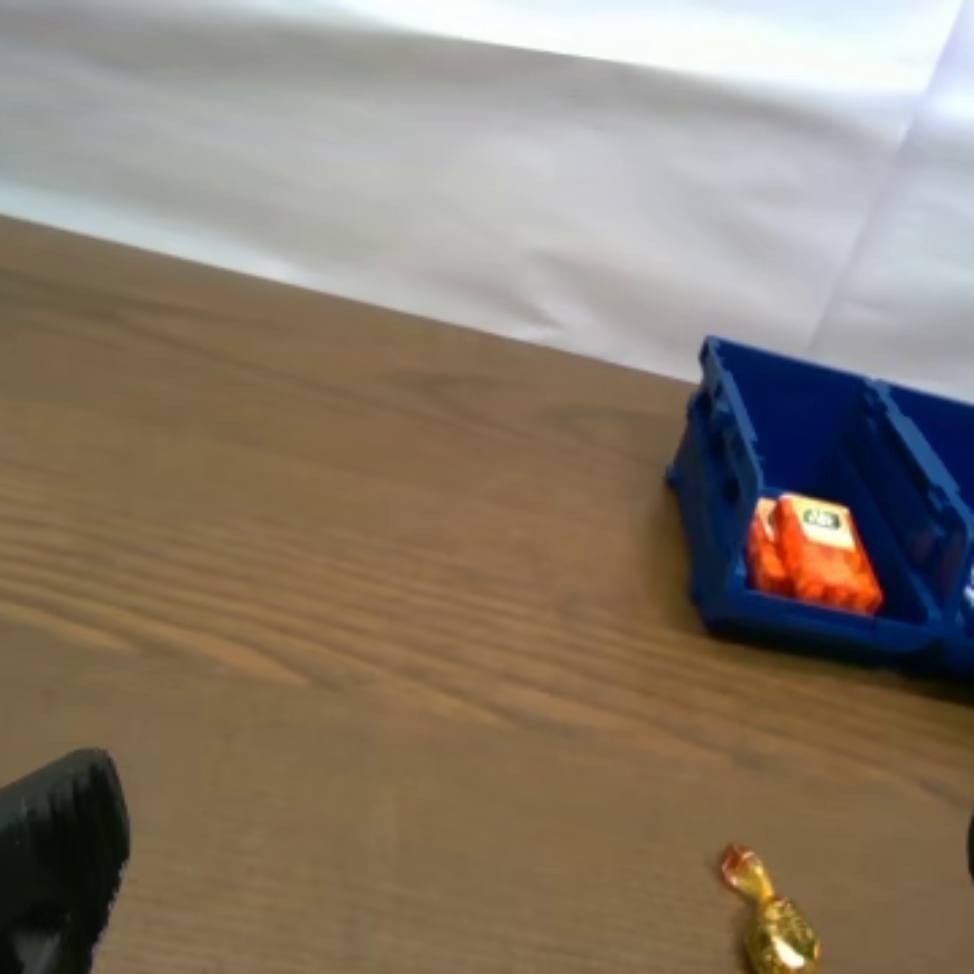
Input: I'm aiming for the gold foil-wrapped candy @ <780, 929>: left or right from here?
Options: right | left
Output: right
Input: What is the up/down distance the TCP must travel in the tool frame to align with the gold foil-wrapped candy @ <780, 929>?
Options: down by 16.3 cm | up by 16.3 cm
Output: down by 16.3 cm
